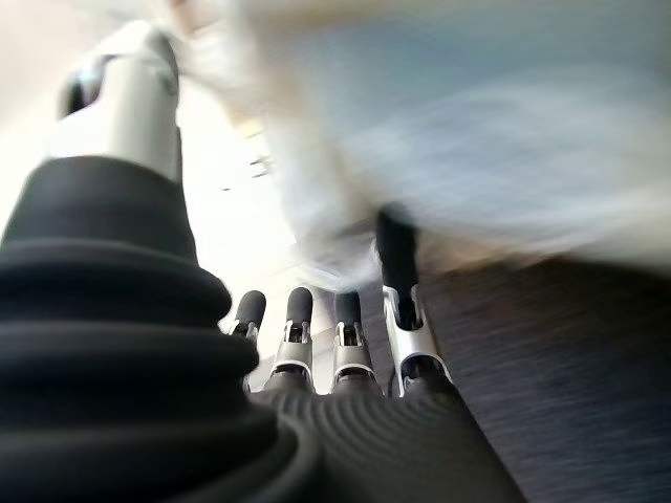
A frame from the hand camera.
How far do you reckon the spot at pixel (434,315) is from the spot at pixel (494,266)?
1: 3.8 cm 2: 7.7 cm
2

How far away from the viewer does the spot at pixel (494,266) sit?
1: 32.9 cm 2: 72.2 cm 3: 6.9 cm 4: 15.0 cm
1

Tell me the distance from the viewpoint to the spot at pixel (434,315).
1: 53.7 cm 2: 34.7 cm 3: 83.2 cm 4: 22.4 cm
2

